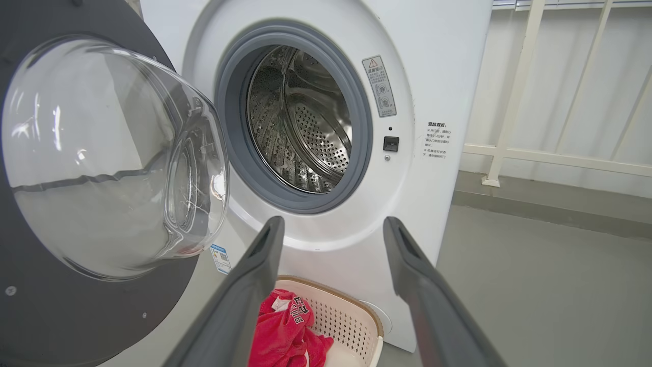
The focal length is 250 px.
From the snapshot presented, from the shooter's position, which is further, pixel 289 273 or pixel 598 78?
pixel 598 78

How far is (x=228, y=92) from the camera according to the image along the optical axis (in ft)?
1.58

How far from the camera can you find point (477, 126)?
45.42 inches

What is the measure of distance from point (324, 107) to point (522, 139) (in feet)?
3.15

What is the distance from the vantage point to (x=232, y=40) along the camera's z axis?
0.42m

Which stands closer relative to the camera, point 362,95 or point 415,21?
point 415,21

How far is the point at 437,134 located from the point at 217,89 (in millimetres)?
411

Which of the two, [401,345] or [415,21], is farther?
[401,345]

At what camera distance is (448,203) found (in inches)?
14.17

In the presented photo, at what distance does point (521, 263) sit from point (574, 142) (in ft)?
2.14

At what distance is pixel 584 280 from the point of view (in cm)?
72.6

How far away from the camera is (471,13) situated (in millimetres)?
257

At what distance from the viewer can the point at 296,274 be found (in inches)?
23.40

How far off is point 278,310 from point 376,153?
35.6 cm

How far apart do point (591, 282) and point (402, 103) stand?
0.88 meters

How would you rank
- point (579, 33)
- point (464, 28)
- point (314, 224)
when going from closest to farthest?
point (464, 28), point (314, 224), point (579, 33)

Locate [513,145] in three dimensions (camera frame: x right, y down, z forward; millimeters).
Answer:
(863, -273, 1130)

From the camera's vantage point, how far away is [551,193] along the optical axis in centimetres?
106.7

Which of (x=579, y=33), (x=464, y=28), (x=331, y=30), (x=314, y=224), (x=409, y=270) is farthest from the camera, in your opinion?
(x=579, y=33)

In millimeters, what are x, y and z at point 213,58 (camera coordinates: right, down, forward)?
(-209, -272, 458)

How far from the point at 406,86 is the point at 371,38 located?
0.08 m

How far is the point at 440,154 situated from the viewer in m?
0.33

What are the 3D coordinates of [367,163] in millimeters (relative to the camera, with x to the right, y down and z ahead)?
(68, -68, 411)
